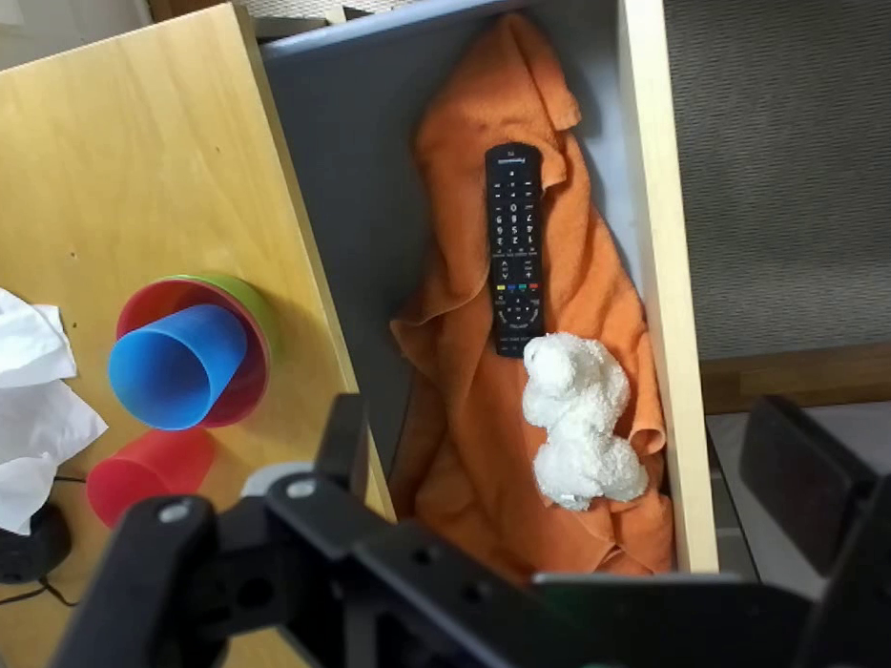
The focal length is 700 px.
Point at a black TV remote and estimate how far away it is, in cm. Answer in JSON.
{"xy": [511, 160], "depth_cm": 65.1}
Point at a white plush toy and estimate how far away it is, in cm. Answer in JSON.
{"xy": [574, 397], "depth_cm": 66.1}
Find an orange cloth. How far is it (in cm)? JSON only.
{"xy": [468, 442], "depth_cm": 77.6}
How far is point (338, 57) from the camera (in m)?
0.69
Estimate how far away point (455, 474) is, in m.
0.82
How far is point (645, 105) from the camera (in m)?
0.49
